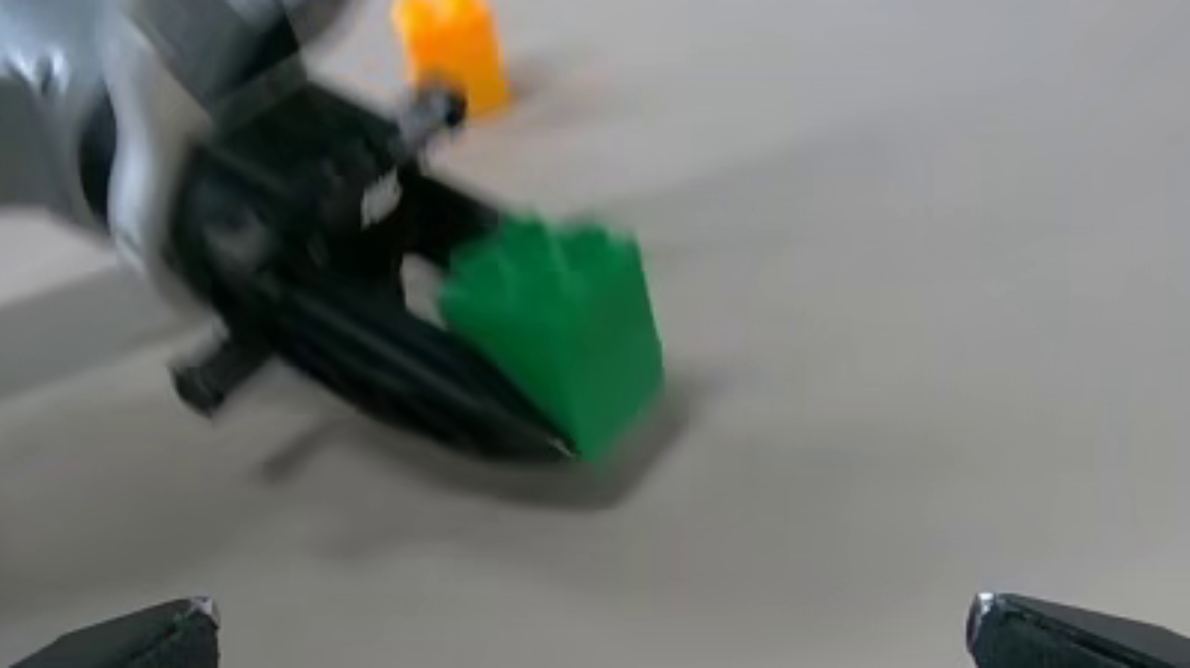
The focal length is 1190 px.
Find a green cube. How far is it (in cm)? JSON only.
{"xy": [547, 299], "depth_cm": 23.8}
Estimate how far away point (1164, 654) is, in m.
0.079
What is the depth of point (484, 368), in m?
0.251
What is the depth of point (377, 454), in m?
0.283
